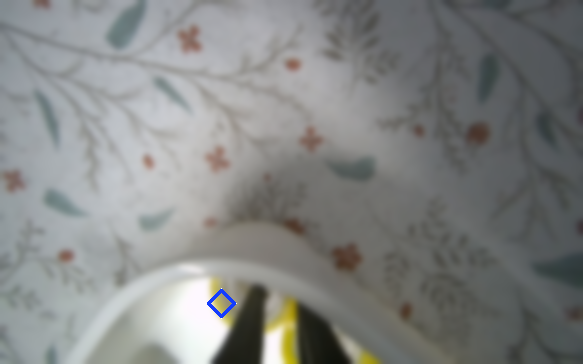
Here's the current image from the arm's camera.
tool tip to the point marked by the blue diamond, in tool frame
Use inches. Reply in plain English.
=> Head 1.5 inches to the left, 1.2 inches down and 0.6 inches forward.
